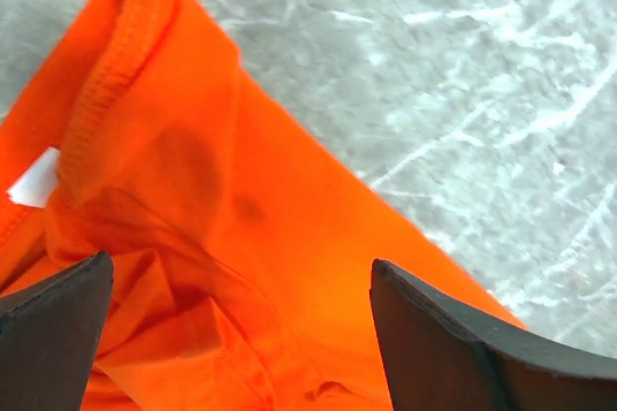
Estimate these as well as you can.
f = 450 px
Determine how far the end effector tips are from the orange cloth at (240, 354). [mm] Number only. 119
